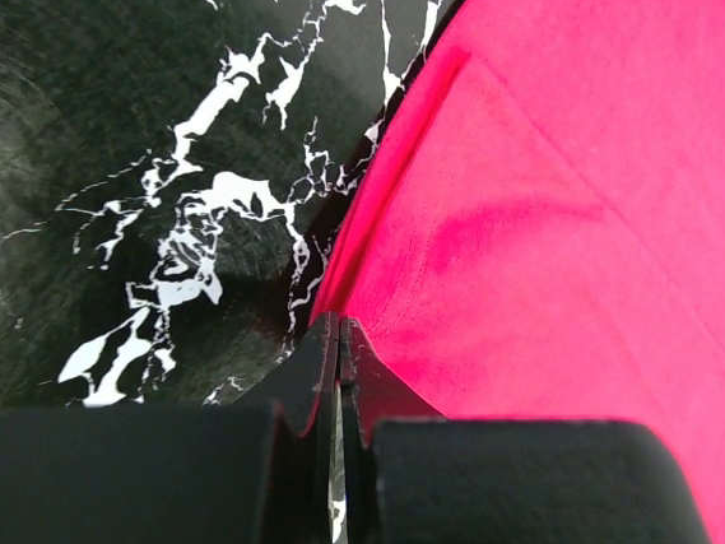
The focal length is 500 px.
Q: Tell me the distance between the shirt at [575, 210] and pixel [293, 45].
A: 15.5 centimetres
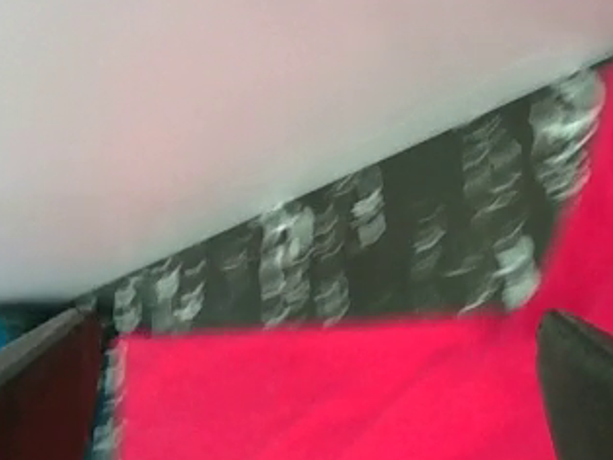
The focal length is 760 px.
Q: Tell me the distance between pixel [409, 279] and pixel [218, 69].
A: 15.5 centimetres
